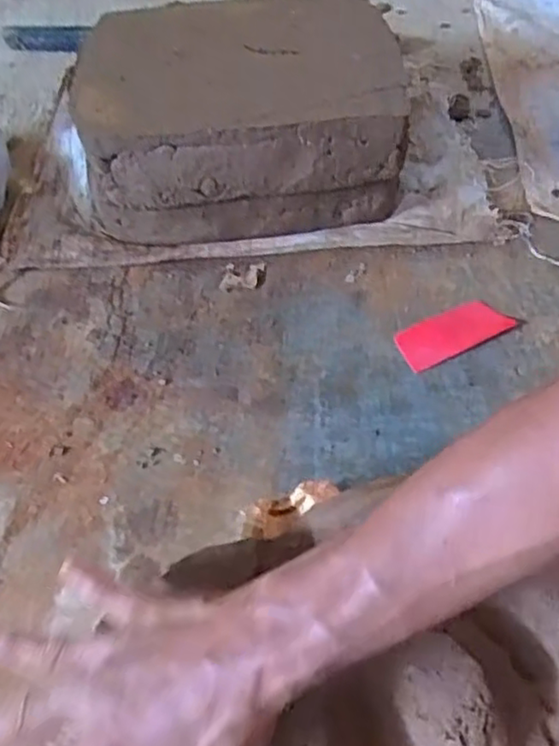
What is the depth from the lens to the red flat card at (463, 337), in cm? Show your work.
Opposite edges: (410, 368), (516, 318)
Physical span parallel to the image plane: about 11.0 cm
Span in the image = sqrt((516 - 410)^2 + (368 - 318)^2) = 117 px
Focal length: about 680 px
Depth = focal length * physical span / span in the image = 680 * 11.0 / 117 = 63.9 cm
